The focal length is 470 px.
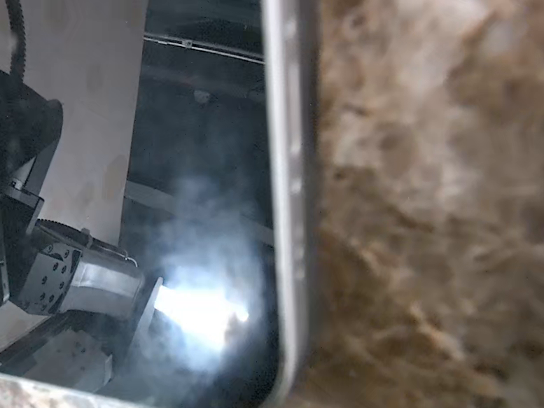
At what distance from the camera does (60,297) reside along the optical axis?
80mm

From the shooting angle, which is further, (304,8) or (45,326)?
(45,326)

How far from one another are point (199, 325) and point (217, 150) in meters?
0.026

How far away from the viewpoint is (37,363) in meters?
0.085

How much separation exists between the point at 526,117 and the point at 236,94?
0.102 ft

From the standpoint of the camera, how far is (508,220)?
63mm

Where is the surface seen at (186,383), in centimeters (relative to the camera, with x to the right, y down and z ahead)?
(-1.4, 2.8, 7.7)

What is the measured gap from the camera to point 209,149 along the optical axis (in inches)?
2.68

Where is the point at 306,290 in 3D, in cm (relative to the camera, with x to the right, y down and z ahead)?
(0.4, 1.1, 6.9)

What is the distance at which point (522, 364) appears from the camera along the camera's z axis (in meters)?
0.066

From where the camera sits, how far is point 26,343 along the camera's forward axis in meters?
0.084

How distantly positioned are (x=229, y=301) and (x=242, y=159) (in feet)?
0.067

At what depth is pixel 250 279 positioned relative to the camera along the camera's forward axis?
0.071 metres

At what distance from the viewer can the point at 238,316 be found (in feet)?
0.238

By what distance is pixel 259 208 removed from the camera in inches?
2.69

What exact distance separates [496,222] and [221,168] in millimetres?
33

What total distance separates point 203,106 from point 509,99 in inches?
1.33

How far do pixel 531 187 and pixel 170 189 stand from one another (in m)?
0.043

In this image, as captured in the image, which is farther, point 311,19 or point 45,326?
point 45,326

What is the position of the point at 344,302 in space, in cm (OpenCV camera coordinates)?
(0.9, 1.3, 6.9)
